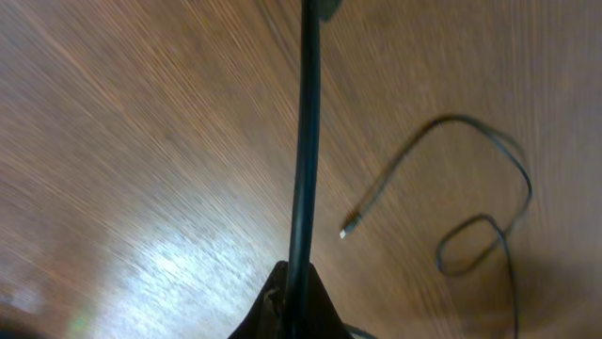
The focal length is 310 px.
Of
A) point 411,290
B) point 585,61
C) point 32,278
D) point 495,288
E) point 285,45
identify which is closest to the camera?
point 285,45

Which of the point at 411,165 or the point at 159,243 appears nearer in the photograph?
the point at 159,243

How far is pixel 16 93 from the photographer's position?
174 mm

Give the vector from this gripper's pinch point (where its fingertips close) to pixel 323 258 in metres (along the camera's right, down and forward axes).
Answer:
(0.023, 0.055, 0.213)

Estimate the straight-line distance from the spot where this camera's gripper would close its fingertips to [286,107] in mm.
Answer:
150

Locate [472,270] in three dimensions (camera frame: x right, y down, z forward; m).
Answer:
(0.224, 0.132, 0.398)

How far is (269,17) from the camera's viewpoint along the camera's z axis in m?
0.19

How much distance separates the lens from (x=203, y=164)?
225 mm

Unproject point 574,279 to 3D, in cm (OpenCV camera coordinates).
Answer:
(44.7, 17.9, 49.6)

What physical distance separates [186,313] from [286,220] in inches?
5.38

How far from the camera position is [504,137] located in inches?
11.66

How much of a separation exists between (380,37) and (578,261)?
1.666 ft

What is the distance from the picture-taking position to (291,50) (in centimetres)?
20.3

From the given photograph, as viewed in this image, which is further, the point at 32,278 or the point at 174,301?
the point at 174,301

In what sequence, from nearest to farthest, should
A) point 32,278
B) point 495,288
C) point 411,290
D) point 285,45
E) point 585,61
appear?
point 285,45 < point 32,278 < point 585,61 < point 411,290 < point 495,288

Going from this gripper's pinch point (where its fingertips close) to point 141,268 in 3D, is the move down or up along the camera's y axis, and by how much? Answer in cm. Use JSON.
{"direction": "down", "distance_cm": 4.9}

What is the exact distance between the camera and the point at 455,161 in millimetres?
294

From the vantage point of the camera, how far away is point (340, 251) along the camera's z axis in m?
0.31

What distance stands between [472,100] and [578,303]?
54.2cm

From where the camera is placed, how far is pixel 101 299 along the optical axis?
259 millimetres

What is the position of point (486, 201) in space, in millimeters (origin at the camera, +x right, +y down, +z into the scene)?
(205, 35, 336)

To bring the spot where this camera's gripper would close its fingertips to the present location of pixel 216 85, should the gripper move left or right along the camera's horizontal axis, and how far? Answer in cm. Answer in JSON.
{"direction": "left", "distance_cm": 5.5}

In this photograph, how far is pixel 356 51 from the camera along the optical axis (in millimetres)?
216

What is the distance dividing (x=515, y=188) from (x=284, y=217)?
266 mm

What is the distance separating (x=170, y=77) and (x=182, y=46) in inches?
0.81

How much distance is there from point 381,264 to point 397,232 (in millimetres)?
45

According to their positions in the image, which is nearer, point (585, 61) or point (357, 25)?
point (357, 25)
